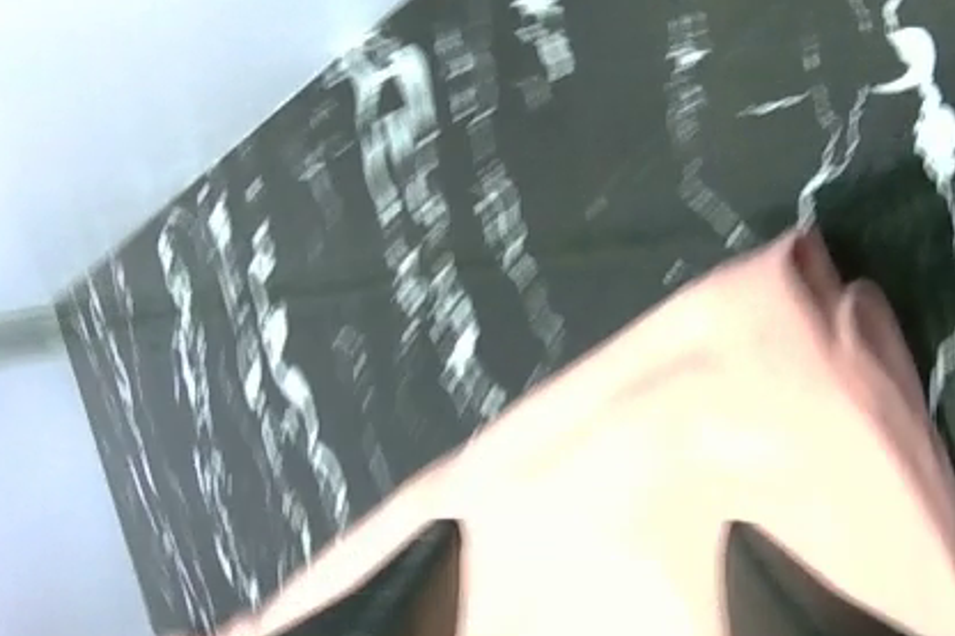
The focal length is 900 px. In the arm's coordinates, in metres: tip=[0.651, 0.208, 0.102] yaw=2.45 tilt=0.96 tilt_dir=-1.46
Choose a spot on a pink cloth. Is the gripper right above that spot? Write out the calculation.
Pink cloth: at (758, 400)
Spot straight below the gripper: (821, 452)
Error right in the picture ≈ -0.016 m
Error up in the picture ≈ 0.009 m
Picture right, in the arm's axes = (cos(yaw), sin(yaw)) = (cos(2.45), sin(2.45)) = (-0.770, 0.638)
Picture up, in the arm's axes = (-sin(yaw), cos(yaw)) = (-0.638, -0.770)
Move = error right × picture right + error up × picture up = -0.016 × (-0.770, 0.638) + 0.009 × (-0.638, -0.770) = (0.007, -0.017) m
New position = tip + move = (0.651, 0.208) + (0.007, -0.017) = (0.658, 0.191) m
Distance to move = √(0.007² + (-0.017)²) = 0.018 m
Lined up (within 0.02 m)? 0.018 < 0.02, so yes
